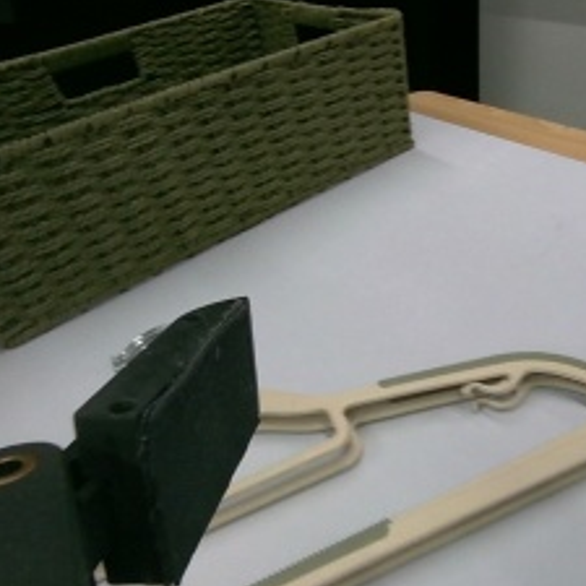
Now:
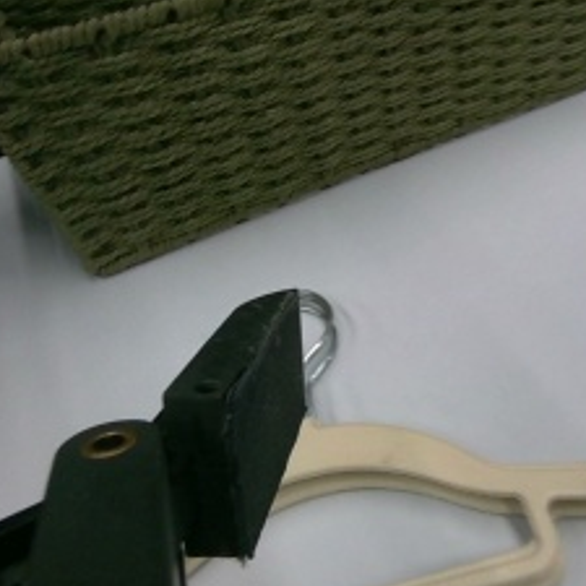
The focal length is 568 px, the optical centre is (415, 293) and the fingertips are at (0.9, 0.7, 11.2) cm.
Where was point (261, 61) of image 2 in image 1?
[120, 166]
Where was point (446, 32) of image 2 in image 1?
[262, 131]
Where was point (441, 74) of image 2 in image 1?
[266, 160]
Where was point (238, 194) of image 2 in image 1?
[117, 267]
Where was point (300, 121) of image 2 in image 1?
[159, 206]
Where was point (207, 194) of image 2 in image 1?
[91, 270]
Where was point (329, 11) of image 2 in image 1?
[168, 126]
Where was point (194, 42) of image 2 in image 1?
[66, 158]
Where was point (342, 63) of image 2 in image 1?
[185, 161]
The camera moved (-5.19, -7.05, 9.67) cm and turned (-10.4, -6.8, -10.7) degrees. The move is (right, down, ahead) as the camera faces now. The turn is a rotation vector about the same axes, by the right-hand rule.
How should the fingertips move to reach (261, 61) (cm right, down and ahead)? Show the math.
Same point in image 1: (120, 166)
Lens distortion: small
Without the rotation = (120, 166) rotated by (10.4, 6.8, 10.7) degrees = (223, 13)
Disparity in y = 13 - 61 = -48 px
Pixels from centre = 13 - 293 = -280 px
Depth = (focal length * move down - pixels from centre * move ahead) / disparity = (568 * (-7.05) - (-280) * 9.67) / (-48) = (-4004.4 - (-2707.6)) / (-48) = -1296.8 / (-48) = 27.0 cm
Right of the camera = (x - centre x) * depth / focal length = (261 - 415) * 27.0 / 568 = -7.3 cm
Down from the camera = (y - centre y) * depth / focal length = (61 - 293) * 27.0 / 568 = -11.0 cm
From the fingertips = (right, down, depth) - fingertips = (-7.3, -11.0, 27.0) - (0.9, 0.7, 11.2) = (-8.2, -11.7, 15.8) cm
Would closing now pinch that exact spot? no
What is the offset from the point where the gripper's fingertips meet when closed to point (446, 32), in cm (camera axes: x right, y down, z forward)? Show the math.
Same point in image 1: (262, 131)
Lens distortion: small
Without the rotation = (262, 131) rotated by (10.4, 6.8, 10.7) degrees = (367, -4)
Disparity in x = 367 - 446 = -79 px
Pixels from centre = 367 - 415 = -48 px
Depth = (focal length * move right - pixels from centre * move ahead) / disparity = (568 * (-5.19) - (-48) * 9.67) / (-79) = (-2947.92 - (-464.16)) / (-79) = -2483.76 / (-79) = 31.4 cm
Right of the camera = (x - centre x) * depth / focal length = (446 - 415) * 31.4 / 568 = 1.7 cm
Down from the camera = (y - centre y) * depth / focal length = (32 - 293) * 31.4 / 568 = -14.4 cm
From the fingertips = (right, down, depth) - fingertips = (1.7, -14.4, 31.4) - (0.9, 0.7, 11.2) = (0.8, -15.1, 20.2) cm
Would closing now pinch that exact spot? no
